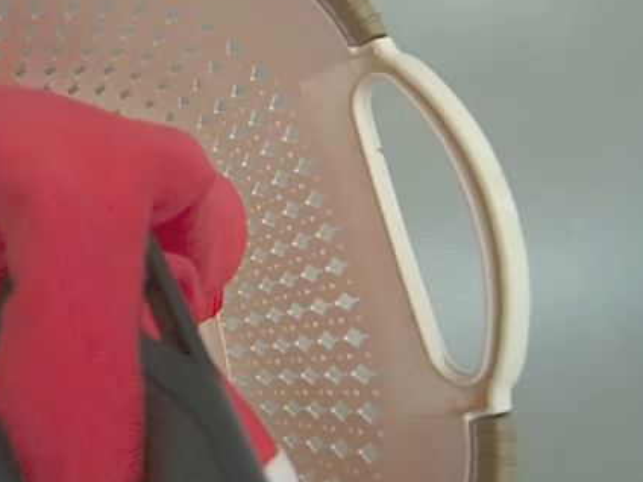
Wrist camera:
What is the true 3D distance from the surface at (373, 475) to the surface at (361, 172)?
A) 0.34 m B) 0.08 m C) 0.13 m D) 0.21 m
B
Of the two, the surface at (457, 41) and the surface at (361, 172), which is closest to the camera?
A) the surface at (361, 172) B) the surface at (457, 41)
A
Compute the depth of the surface at (542, 14) in camera coordinates.
A) 0.35 m B) 0.50 m
B
What is the direct line distance between the surface at (457, 41) and the surface at (495, 394)?
A) 0.15 m B) 0.30 m C) 0.08 m
B
How far is the surface at (495, 394) from where the picture was taken?
A) 0.10 m B) 0.20 m
B
Of the surface at (611, 449) and the surface at (373, 475), which lies nearer to the camera?
A) the surface at (611, 449) B) the surface at (373, 475)
B
